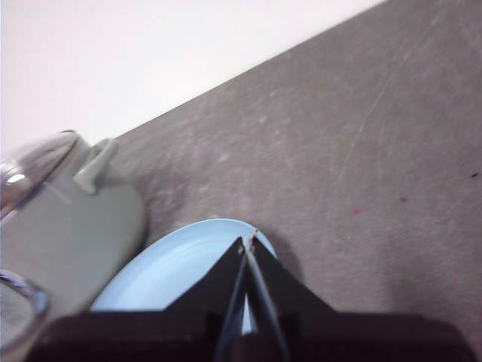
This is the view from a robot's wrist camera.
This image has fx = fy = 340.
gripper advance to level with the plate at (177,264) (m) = 0.175
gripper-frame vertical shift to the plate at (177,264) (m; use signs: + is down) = 0.132
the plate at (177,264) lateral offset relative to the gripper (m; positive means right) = -0.070
